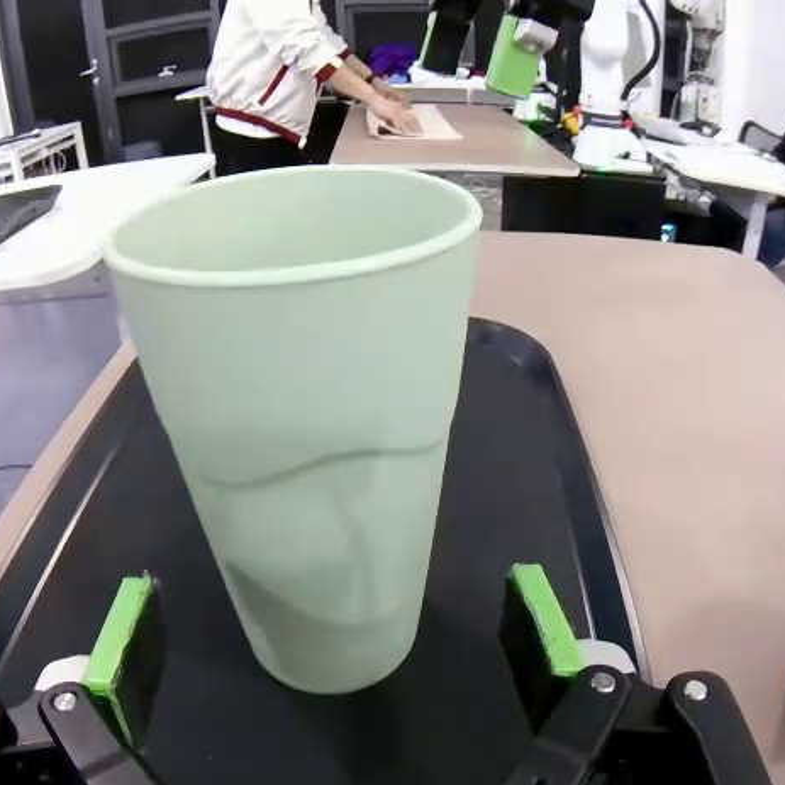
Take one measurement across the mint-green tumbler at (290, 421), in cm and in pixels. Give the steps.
Actual span ≈ 7.1 cm
Edges: (155, 403), (447, 444)
Span in the image = √((447 − 155)² + (444 − 403)²) = 295 px
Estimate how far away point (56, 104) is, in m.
3.90
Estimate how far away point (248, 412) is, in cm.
12.0
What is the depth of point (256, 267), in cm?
16.9
